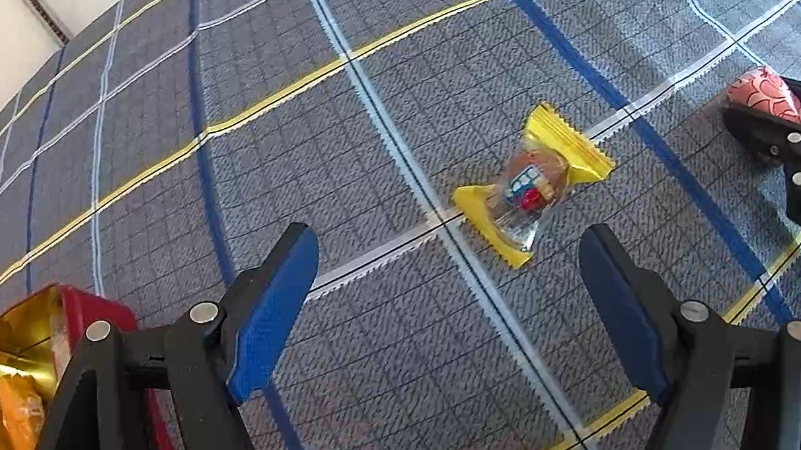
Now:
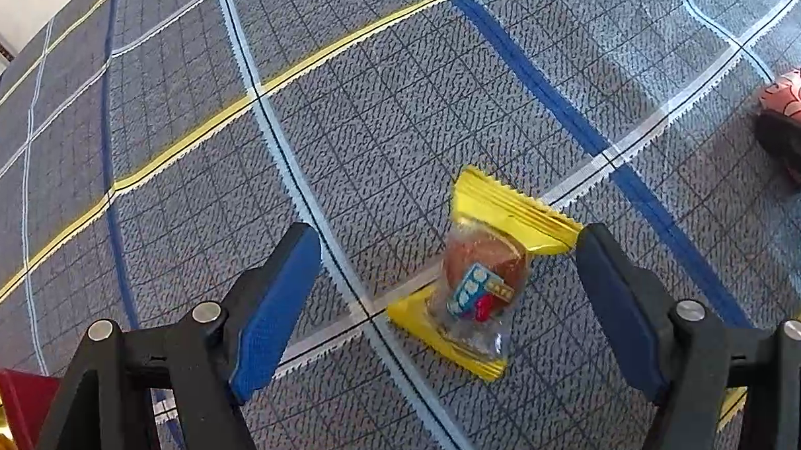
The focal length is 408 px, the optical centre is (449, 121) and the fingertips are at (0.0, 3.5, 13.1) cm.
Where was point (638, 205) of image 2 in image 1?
[651, 146]
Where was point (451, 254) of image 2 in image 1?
[514, 160]
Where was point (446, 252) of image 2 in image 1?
[507, 168]
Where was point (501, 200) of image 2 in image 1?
[550, 128]
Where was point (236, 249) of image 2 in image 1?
[328, 174]
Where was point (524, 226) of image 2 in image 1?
[567, 146]
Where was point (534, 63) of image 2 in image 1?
[572, 43]
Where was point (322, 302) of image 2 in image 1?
[404, 212]
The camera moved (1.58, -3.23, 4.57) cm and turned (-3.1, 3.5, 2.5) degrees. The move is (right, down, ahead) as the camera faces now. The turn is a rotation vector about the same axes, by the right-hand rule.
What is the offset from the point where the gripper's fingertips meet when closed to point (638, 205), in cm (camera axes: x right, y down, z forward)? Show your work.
In image 1: (651, 146)
Lens distortion: significant, but it mostly cancels in the depth
With the camera's turn undone = (651, 146) rotated by (3.1, -3.5, -2.5) degrees = (621, 115)
Disparity in y = 115 − 205 = -90 px
Pixels from centre = 115 − 121 = -6 px
Depth = (focal length × move down − pixels from centre × move ahead) / disparity = (408 × (-3.23) − (-6) × 4.57) / (-90) = (-1317.84 − (-27.42)) / (-90) = -1290.42 / (-90) = 14.3 cm
Right of the camera ≈ 7.3 cm
Down from the camera ≈ 3.2 cm
Offset = (right, down, depth) − fingertips = (7.3, 3.2, 14.3) − (0.0, 3.5, 13.1) = (7.3, -0.3, 1.2) cm
Between the fingers? no
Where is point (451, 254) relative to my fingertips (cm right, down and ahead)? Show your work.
In image 1: (514, 160)
Lens distortion: small
With the camera's turn undone = (514, 160) rotated by (3.1, -3.5, -2.5) degrees = (490, 135)
Disparity in y = 135 − 254 = -119 px
Pixels from centre = 135 − 121 = 14 px
Depth = (focal length × move down − pixels from centre × move ahead) / disparity = (408 × (-3.23) − 14 × 4.57) / (-119) = (-1317.84 − 63.98) / (-119) = -1381.82 / (-119) = 11.6 cm
Right of the camera = (x − centre x) × depth / focal length = (451 − 449) × 11.6 / 408 = 0.1 cm
Down from the camera = (y − centre y) × depth / focal length = (254 − 121) × 11.6 / 408 = 3.8 cm
Offset = (right, down, depth) − fingertips = (0.1, 3.8, 11.6) − (0.0, 3.5, 13.1) = (0.1, 0.3, -1.5) cm
Between the fingers? yes
